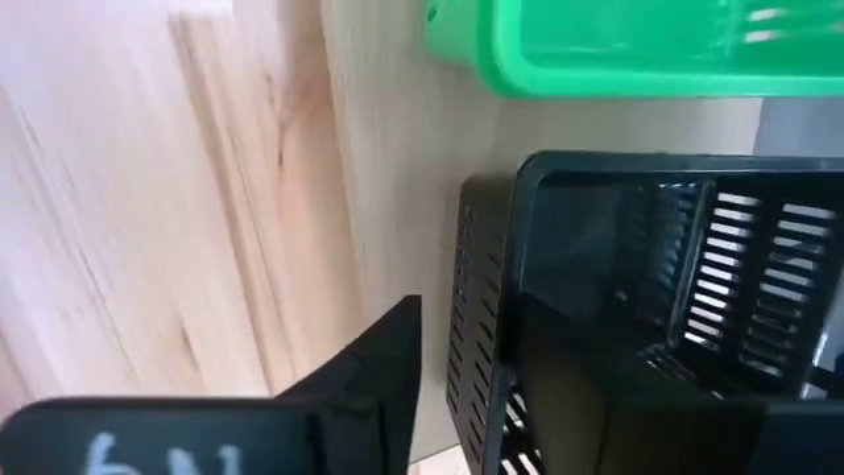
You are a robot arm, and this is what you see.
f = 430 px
To line the gripper up with the black basket at (649, 264), it needs to move 96 mm right.
To be in line with the bright green basket at (663, 52), the fingertips should slide 89 mm right.
In the end effector frame, the vertical misalignment between the approach axis and the bright green basket at (663, 52) is 67 mm up.
